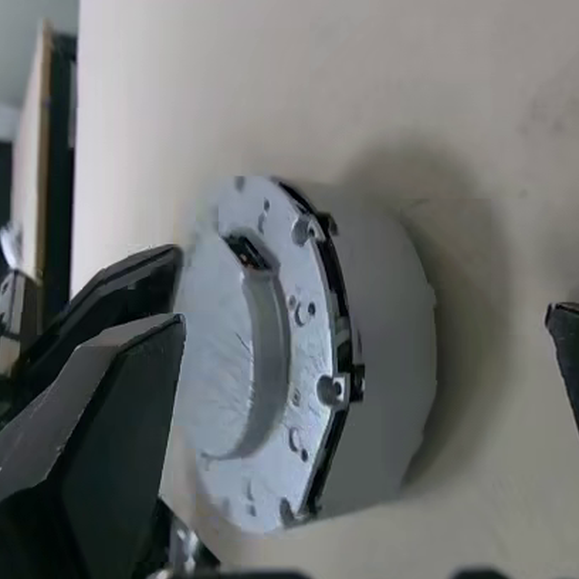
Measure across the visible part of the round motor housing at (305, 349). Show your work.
True size ~ 6.9 cm
Edges: (305, 186), (305, 521)
Apparent size = 521 - 186 = 335 px
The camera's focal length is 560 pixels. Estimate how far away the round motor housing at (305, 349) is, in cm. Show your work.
Depth = focal length * true size / apparent size = 560 * 6.9 / 335 = 11.5 cm
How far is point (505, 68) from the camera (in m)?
0.107
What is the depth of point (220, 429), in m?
0.129
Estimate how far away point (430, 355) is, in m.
0.113
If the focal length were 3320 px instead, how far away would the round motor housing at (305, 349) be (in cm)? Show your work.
Depth = focal length * true size / apparent size = 3320 * 6.9 / 335 = 68.4 cm
